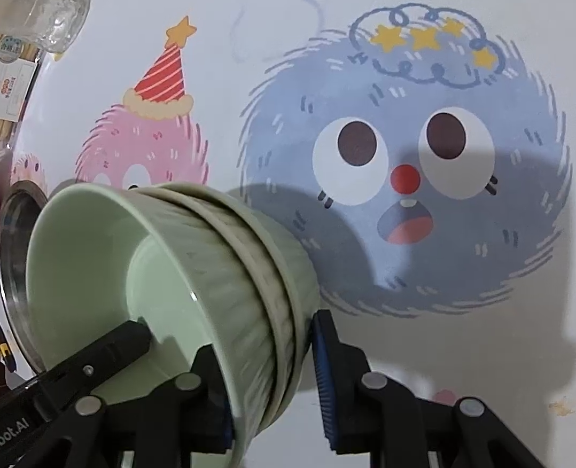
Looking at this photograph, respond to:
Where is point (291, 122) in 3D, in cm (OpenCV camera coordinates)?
(0.2, -6.0, 16.9)

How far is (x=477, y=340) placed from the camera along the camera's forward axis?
13.9 centimetres

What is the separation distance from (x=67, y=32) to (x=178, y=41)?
18.0 centimetres

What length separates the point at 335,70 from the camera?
0.517 ft

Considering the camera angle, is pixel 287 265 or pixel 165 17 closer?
pixel 287 265

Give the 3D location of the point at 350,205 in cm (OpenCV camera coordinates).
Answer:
(3.1, -1.4, 16.1)

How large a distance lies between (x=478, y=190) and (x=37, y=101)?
1.453ft

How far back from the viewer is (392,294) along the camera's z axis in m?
0.155

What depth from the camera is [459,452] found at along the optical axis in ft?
0.182

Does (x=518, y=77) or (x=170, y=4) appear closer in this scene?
(x=518, y=77)

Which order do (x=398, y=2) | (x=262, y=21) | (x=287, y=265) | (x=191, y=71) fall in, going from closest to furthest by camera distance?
(x=287, y=265), (x=398, y=2), (x=262, y=21), (x=191, y=71)

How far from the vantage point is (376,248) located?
157 millimetres

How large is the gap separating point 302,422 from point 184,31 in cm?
27.4

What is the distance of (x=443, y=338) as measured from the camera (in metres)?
0.147

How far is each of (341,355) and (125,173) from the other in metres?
0.205

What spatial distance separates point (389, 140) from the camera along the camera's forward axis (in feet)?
0.493

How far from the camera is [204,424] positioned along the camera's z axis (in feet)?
0.218

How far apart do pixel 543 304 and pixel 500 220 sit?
5.0 cm

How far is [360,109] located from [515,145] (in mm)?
80

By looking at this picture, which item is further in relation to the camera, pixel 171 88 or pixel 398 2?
pixel 171 88

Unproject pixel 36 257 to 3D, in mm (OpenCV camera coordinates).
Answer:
(-105, 10, 108)

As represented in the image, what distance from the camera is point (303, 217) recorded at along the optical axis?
171 millimetres

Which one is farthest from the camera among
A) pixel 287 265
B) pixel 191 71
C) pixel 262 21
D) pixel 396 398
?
pixel 191 71
